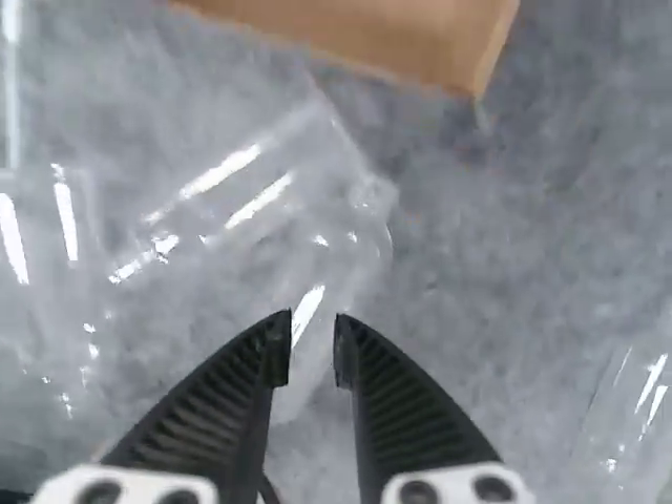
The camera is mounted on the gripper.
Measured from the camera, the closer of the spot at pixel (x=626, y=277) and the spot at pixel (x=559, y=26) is the spot at pixel (x=559, y=26).
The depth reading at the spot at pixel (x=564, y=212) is 21.1cm.
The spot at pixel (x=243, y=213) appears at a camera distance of 21.0cm.
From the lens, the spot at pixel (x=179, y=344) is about 23.1cm away.
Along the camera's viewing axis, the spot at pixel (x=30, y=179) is 20.3cm out.
